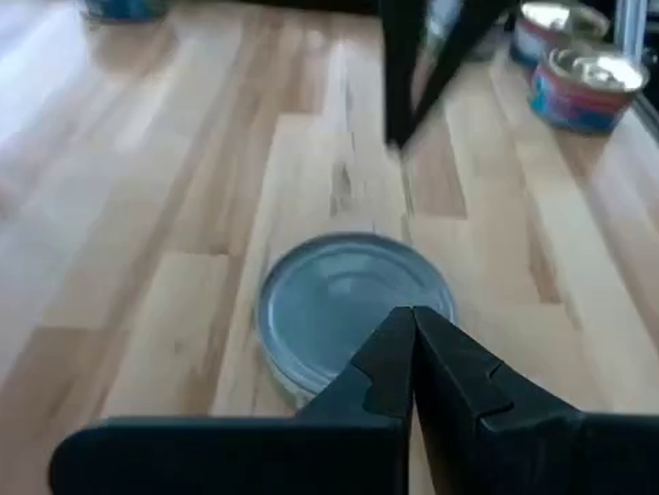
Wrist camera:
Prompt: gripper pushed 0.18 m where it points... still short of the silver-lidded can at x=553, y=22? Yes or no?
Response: Yes

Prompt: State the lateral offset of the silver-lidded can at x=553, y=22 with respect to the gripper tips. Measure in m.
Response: Right: 0.157 m

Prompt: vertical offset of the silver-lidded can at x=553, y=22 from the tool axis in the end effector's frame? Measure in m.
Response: Up: 0.116 m

